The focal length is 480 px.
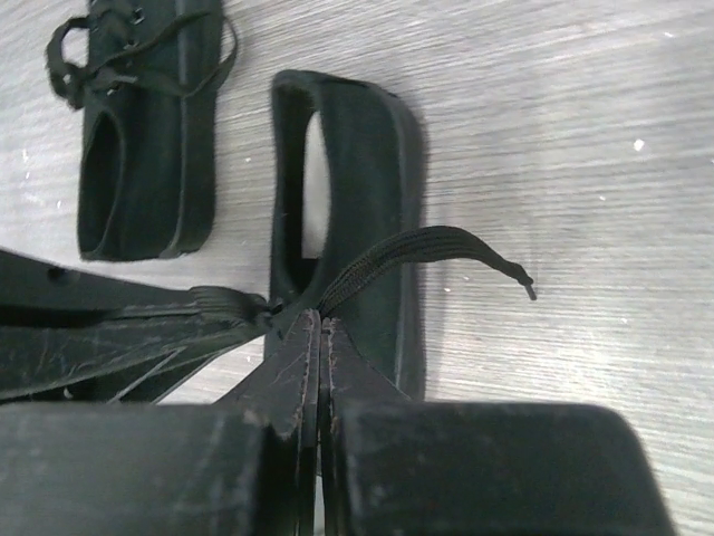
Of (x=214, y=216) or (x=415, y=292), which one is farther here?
(x=214, y=216)

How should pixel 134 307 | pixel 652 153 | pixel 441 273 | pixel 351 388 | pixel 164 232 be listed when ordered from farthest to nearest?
pixel 164 232 > pixel 441 273 > pixel 652 153 > pixel 134 307 > pixel 351 388

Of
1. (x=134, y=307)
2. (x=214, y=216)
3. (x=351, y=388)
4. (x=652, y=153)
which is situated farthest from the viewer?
(x=214, y=216)

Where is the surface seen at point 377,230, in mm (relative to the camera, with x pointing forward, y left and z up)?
(224, -9, 17)

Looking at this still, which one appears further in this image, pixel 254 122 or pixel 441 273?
pixel 254 122

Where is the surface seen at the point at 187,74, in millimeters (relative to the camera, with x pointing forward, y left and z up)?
(279, 100, 115)

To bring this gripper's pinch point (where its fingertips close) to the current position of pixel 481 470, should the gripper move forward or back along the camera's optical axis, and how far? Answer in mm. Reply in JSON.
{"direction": "back", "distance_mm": 117}

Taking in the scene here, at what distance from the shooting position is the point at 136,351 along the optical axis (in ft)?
0.539

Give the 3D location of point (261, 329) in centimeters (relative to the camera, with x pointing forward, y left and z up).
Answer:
(20.0, 4.0, -2.6)

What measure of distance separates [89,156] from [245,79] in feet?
0.351

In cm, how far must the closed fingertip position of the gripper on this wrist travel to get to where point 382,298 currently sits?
8.3

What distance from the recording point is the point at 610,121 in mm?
205

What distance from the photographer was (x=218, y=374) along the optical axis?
34.1 cm

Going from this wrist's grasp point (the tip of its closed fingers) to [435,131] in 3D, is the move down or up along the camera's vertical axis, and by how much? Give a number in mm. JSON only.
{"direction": "up", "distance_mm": 85}

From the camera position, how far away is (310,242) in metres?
0.228

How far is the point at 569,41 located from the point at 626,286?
0.350ft

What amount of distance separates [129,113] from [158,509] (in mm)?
293

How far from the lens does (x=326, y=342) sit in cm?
11.4

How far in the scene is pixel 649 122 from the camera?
0.199 m

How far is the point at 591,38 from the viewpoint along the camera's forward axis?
204 mm

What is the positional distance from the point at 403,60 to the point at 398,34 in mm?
14

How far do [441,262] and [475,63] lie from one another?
96 mm

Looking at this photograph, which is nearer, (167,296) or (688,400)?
(167,296)

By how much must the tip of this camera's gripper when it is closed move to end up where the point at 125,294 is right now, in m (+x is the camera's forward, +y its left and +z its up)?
(0.022, 0.073, 0.008)

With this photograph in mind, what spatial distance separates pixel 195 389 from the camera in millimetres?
355

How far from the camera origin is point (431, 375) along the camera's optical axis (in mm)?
260

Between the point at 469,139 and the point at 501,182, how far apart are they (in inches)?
1.03
